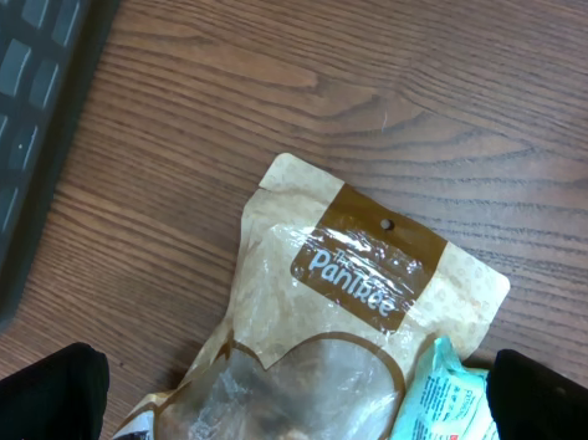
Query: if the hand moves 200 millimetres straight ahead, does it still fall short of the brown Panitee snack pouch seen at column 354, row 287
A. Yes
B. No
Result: B
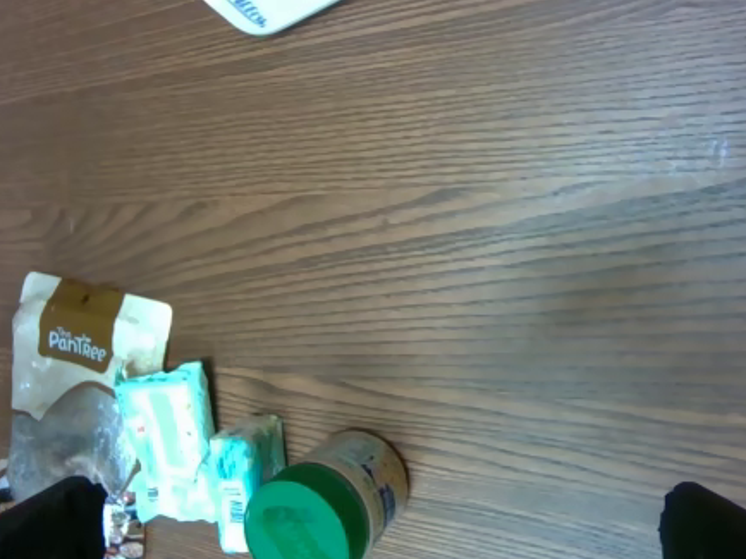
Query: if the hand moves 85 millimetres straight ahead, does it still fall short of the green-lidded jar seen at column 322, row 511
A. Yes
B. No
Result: A
